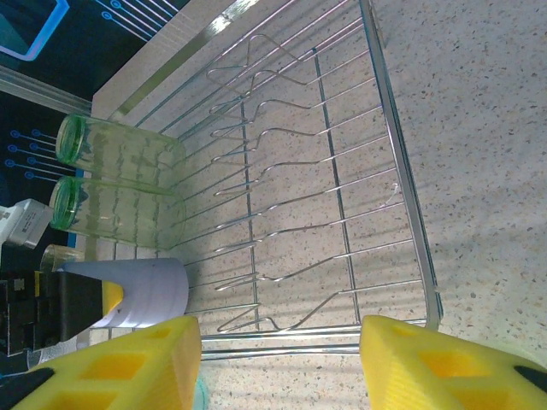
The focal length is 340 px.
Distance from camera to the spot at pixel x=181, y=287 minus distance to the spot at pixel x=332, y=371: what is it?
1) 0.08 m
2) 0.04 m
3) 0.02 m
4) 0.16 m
1)
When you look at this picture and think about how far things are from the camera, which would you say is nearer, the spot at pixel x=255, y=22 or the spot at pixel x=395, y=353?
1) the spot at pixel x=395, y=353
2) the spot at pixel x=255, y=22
1)
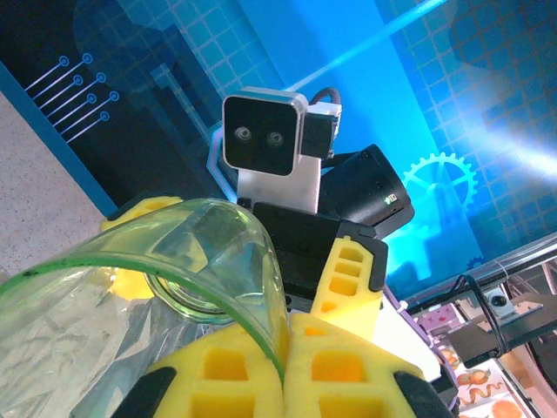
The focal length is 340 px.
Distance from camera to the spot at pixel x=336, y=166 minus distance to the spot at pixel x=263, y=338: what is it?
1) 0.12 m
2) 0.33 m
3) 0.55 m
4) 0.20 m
4)
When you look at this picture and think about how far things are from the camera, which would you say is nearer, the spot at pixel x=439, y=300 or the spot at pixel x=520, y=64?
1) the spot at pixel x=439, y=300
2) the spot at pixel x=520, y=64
2)
